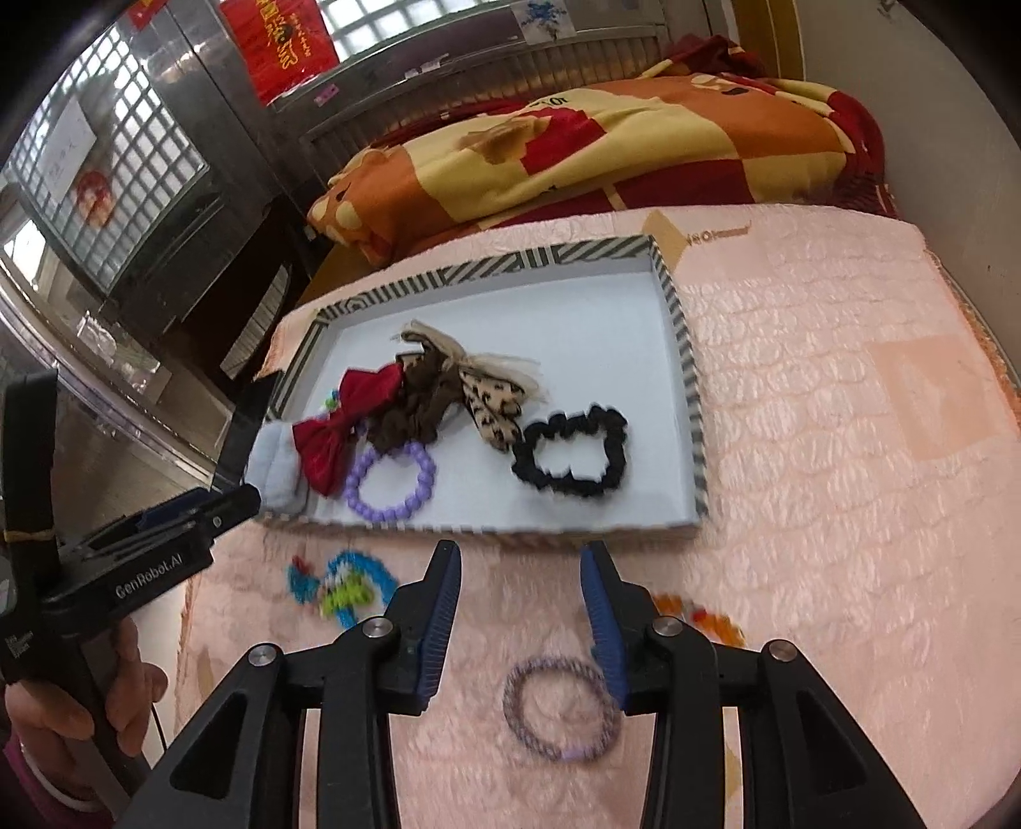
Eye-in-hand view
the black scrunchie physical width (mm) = 65
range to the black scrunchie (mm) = 218
